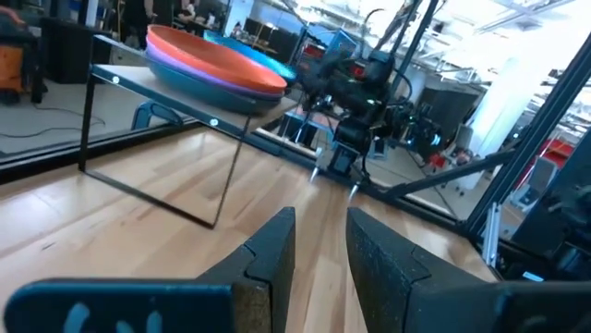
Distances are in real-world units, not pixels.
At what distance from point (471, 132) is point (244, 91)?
440.3 centimetres

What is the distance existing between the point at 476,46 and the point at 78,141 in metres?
4.758

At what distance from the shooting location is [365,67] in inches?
25.60

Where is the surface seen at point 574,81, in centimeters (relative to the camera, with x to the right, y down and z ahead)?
(57.3, -18.0, 61.2)

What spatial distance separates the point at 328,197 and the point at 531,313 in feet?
2.030

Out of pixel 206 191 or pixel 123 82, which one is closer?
pixel 123 82

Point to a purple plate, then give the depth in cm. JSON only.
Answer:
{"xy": [208, 75], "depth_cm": 33.6}

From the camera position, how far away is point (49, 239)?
289mm

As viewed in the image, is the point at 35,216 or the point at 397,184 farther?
the point at 397,184

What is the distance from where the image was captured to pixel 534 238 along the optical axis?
186.2 cm

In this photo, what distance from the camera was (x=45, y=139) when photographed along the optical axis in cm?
201.7

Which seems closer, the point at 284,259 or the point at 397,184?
the point at 284,259

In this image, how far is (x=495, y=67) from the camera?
3.946 metres

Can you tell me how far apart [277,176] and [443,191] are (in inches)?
135.31

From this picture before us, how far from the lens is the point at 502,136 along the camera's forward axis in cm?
395.2

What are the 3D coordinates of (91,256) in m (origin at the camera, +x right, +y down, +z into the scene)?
(-0.201, 0.086, 0.289)

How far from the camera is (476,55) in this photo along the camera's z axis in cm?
399.3

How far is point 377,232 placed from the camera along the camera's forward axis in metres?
0.082
